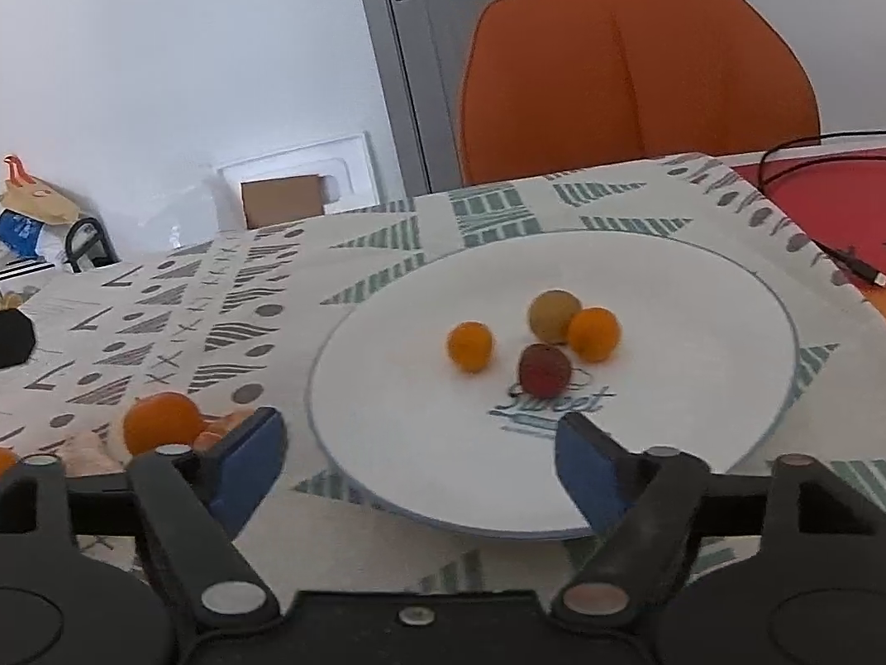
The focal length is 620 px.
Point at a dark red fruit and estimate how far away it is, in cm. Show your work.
Location: (542, 370)
Edge pixels: (538, 401), (550, 346)
Size in pixels = √((550 − 538)² + (401 − 346)²) = 56 px
Actual size ≈ 2.4 cm
Distance from the camera = focal length × actual size ÷ size in pixels = 620 × 2.4 ÷ 56 = 26.6 cm
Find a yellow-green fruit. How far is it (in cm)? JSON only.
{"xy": [553, 313], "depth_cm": 29.0}
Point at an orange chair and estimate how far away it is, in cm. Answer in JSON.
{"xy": [640, 83], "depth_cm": 73.6}
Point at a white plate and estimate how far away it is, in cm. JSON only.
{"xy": [689, 299], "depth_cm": 27.3}
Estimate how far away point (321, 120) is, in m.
1.683
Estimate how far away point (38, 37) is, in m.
1.546
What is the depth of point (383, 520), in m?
0.225
